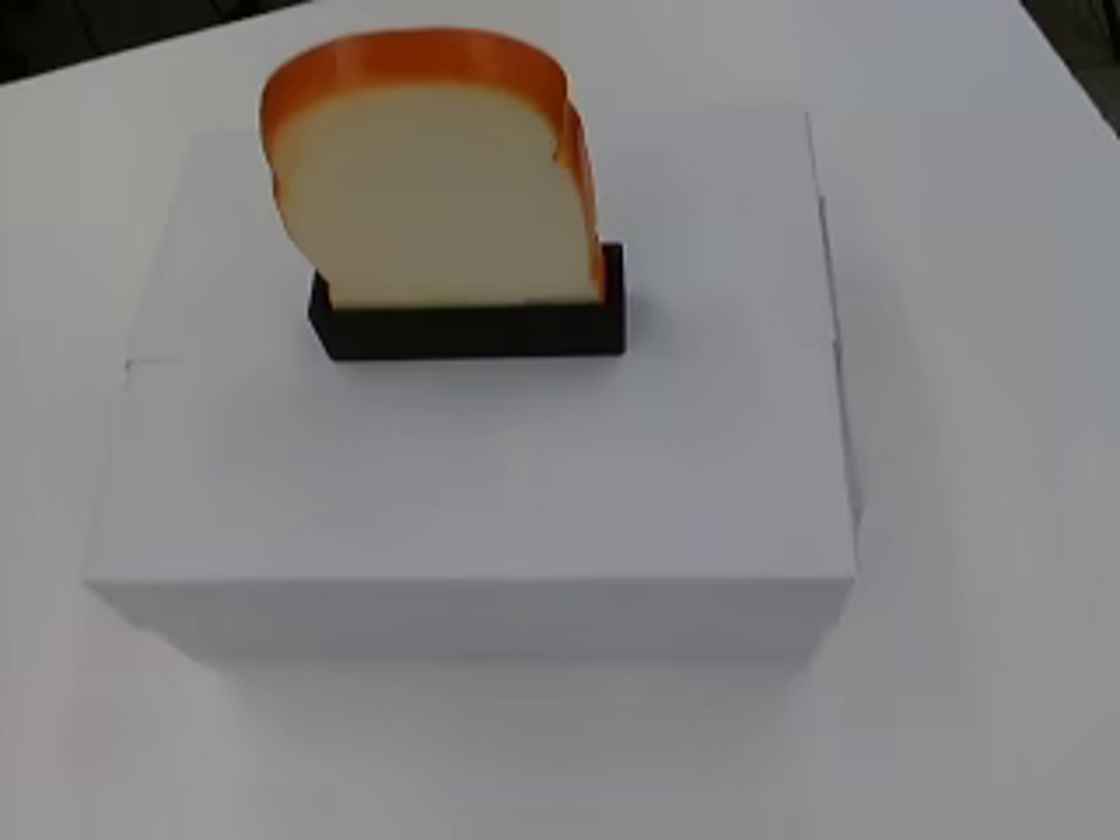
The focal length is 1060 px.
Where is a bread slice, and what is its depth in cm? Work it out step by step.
Location: (425, 148)
Opposite edges: (275, 173), (587, 163)
Size in the image = √((587 - 275)² + (173 - 163)²) = 312 px
Actual size ≈ 9.9 cm
Depth = focal length × actual size / size in the image = 1060 × 9.9 / 312 = 33.6 cm
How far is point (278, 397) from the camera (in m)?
0.422
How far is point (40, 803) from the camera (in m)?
0.456
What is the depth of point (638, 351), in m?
0.419
